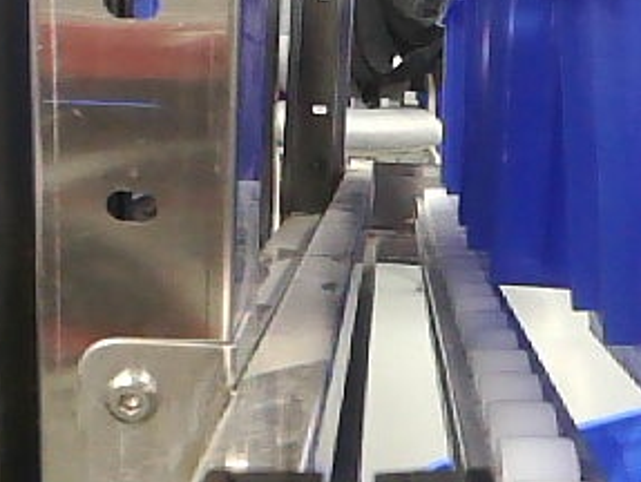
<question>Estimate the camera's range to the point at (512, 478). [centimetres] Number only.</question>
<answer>29.9</answer>
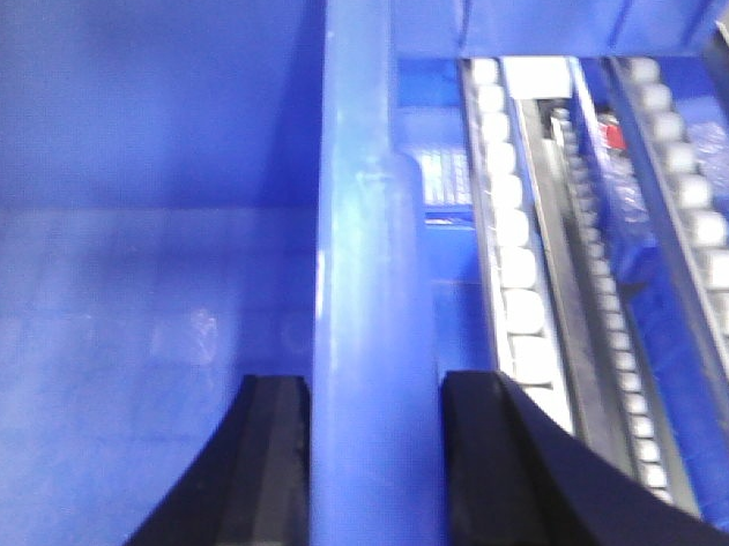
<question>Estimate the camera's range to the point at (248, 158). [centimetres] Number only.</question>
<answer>28.4</answer>
